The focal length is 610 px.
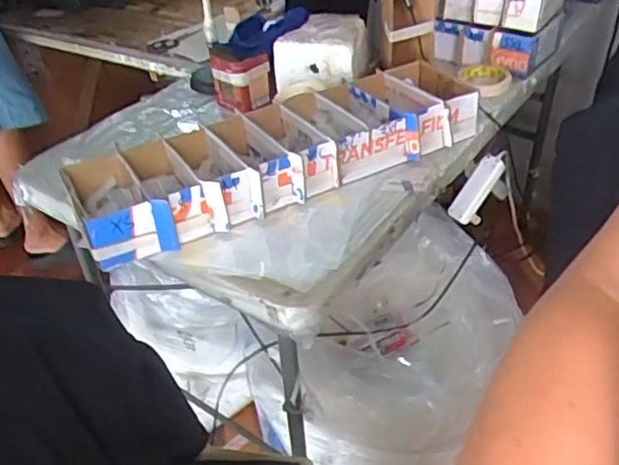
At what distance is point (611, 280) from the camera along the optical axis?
0.302 m

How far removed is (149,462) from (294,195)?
0.445m

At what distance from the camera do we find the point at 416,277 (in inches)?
50.82

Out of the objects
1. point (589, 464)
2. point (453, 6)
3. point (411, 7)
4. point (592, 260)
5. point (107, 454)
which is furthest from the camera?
point (453, 6)

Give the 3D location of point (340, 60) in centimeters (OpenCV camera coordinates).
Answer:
(5.5, -30.2, 106.9)

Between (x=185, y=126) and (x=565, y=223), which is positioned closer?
(x=565, y=223)

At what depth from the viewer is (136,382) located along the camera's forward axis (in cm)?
87.0

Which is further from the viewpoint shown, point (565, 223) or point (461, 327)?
point (461, 327)

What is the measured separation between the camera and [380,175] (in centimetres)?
93.4

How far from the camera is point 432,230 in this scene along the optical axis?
1210 millimetres

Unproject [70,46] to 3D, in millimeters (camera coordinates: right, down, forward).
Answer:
(-622, -484, 1585)

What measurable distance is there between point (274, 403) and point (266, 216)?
0.487m

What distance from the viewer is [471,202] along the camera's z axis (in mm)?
1127

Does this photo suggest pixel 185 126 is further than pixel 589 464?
Yes

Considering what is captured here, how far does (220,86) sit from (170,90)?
0.122 m

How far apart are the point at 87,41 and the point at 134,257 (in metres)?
1.001

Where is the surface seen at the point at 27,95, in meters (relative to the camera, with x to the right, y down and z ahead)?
(-0.789, -0.382, 1.703)

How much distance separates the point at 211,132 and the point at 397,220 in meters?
0.306

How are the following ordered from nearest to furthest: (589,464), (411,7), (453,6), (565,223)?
(589,464) < (565,223) < (411,7) < (453,6)

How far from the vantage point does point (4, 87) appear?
1.660 meters

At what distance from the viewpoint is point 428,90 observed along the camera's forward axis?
1005 millimetres

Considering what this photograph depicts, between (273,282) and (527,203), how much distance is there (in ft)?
4.669

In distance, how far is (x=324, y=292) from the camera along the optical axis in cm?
74.2
